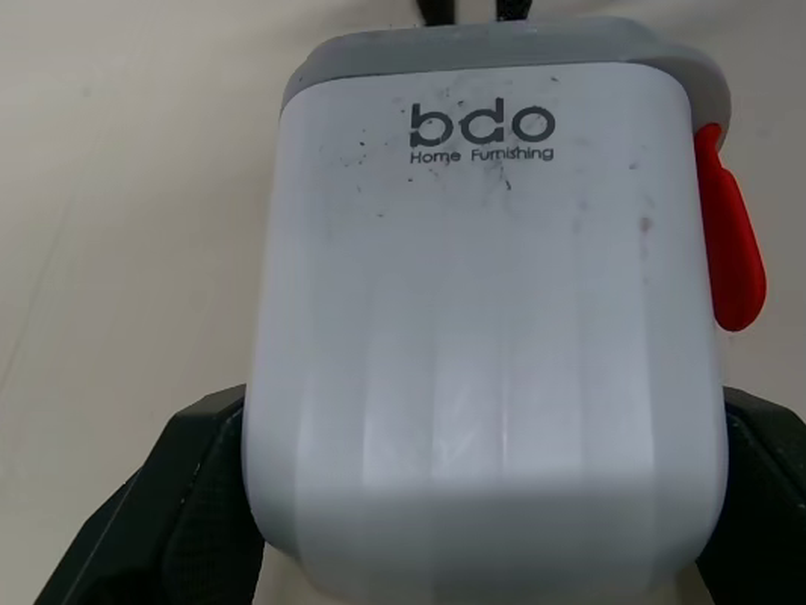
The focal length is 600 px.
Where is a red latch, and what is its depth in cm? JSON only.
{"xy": [729, 241], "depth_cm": 8.7}
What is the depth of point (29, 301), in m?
0.187
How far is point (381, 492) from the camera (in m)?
0.063
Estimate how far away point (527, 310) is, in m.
0.068
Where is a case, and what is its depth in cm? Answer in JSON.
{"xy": [493, 303], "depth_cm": 6.9}
